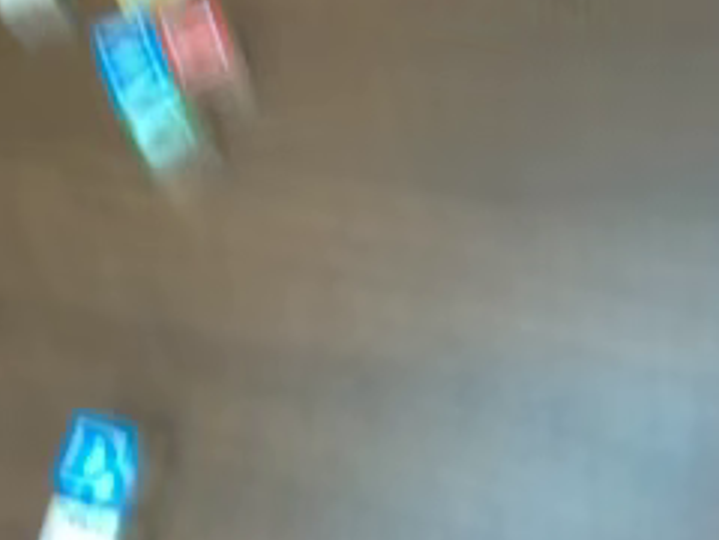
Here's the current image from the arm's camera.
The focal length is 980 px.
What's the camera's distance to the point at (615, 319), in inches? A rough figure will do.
Close to 15 in.
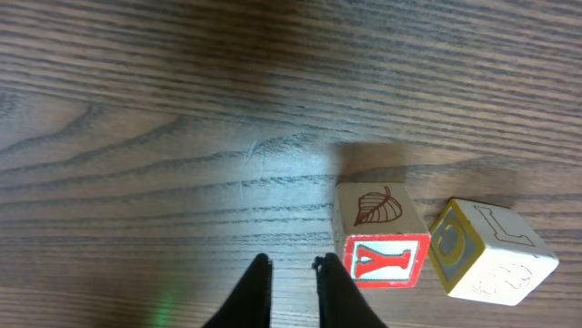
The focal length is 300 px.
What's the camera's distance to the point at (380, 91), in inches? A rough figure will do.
Close to 4 in.
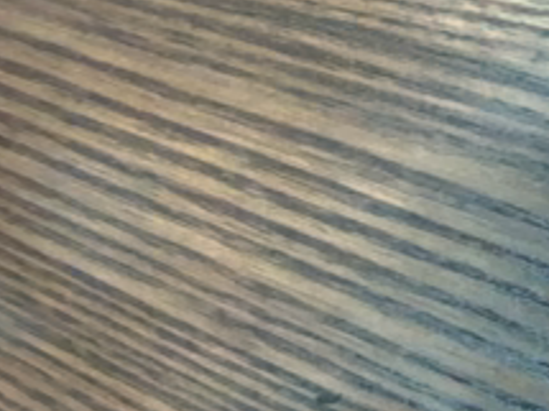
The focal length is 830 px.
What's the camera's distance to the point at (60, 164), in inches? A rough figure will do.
Close to 5 in.
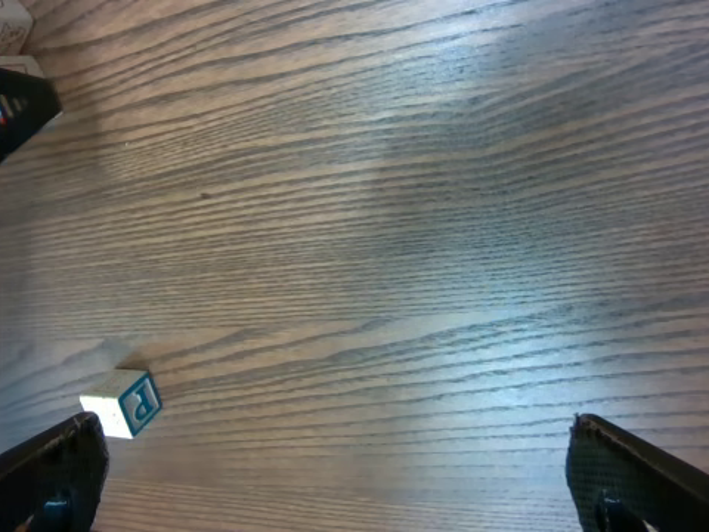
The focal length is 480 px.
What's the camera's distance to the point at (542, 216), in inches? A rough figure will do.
Close to 8 in.
